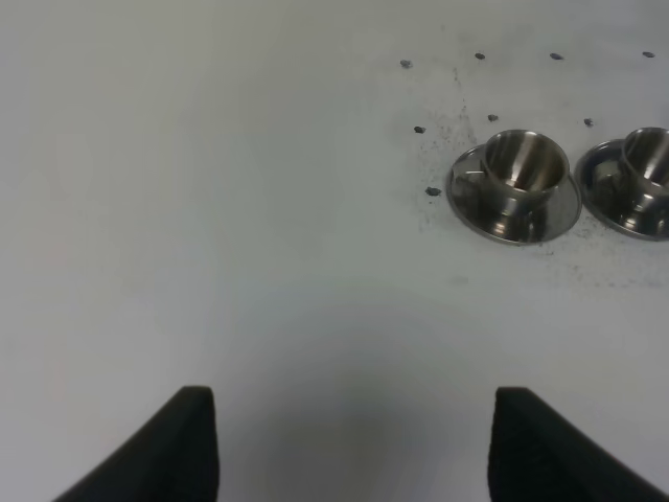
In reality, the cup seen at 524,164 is 6 centimetres wide.
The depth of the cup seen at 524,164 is 45 centimetres.
